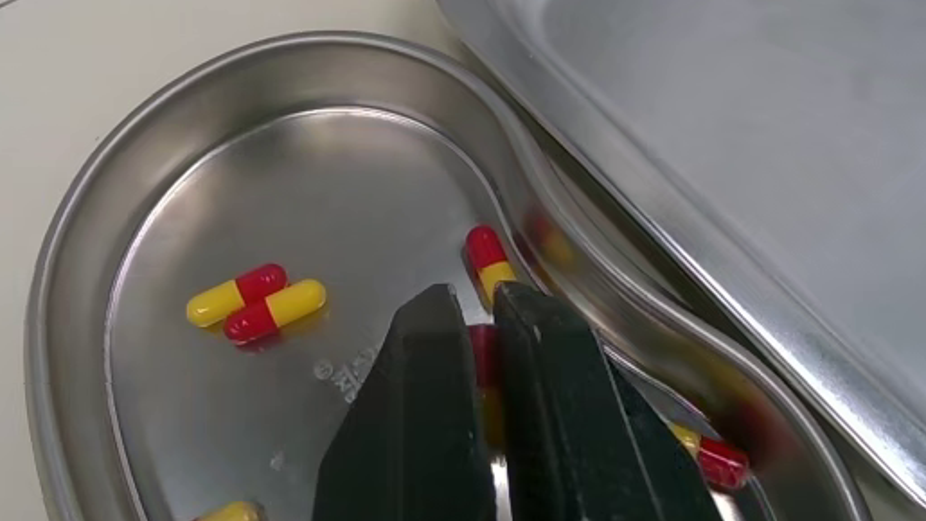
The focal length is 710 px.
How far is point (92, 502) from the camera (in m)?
0.124
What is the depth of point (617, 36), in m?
0.191
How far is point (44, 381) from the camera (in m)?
0.127
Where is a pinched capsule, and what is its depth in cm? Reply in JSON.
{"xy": [218, 302], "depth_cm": 15.3}
